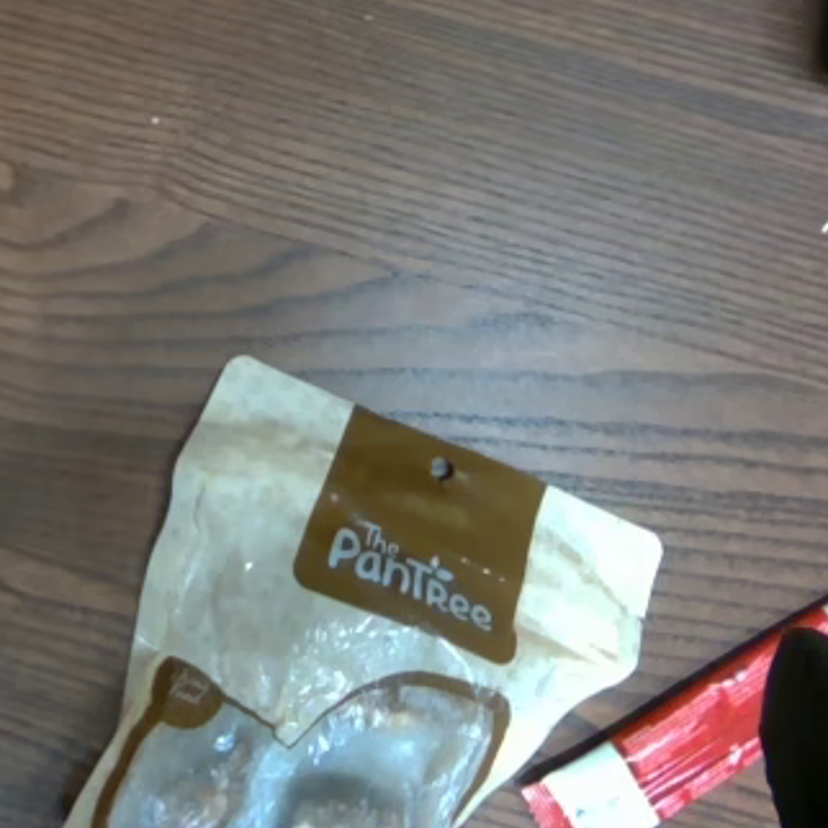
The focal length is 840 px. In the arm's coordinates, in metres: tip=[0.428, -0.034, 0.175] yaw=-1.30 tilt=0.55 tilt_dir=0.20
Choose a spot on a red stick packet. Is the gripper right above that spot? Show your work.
Red stick packet: at (672, 752)
Going straight down, the gripper lands at: (284, 539)
Error right in the image ≈ 0.125 m
Error up in the image ≈ -0.068 m
Image right, in the arm's axes = (cos(yaw), sin(yaw)) = (cos(-1.30), sin(-1.30)) = (0.267, -0.964)
Image up, in the arm's axes = (-sin(yaw), cos(yaw)) = (0.964, 0.267)
Move = error right × image right + error up × image up = 0.125 × (0.267, -0.964) + (-0.068) × (0.964, 0.267) = (-0.032, -0.139) m
Goal = tip + move = (0.428, -0.034) + (-0.032, -0.139) = (0.396, -0.173) m
Distance to move = √((-0.032)² + (-0.139)²) = 0.143 m
Lined up (within 0.02 m)? 0.143 ≥ 0.02, so no
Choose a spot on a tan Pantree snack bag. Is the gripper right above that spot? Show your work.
Tan Pantree snack bag: at (392, 608)
Going straight down, the gripper lands at: (284, 539)
Error right in the image ≈ 0.031 m
Error up in the image ≈ -0.019 m
Image right, in the arm's axes = (cos(yaw), sin(yaw)) = (cos(-1.30), sin(-1.30)) = (0.267, -0.964)
Image up, in the arm's axes = (-sin(yaw), cos(yaw)) = (0.964, 0.267)
Move = error right × image right + error up × image up = 0.031 × (0.267, -0.964) + (-0.019) × (0.964, 0.267) = (-0.010, -0.035) m
Goal = tip + move = (0.428, -0.034) + (-0.010, -0.035) = (0.418, -0.069) m
Distance to move = √((-0.010)² + (-0.035)²) = 0.036 m
Lined up (within 0.02 m)? 0.036 ≥ 0.02, so no
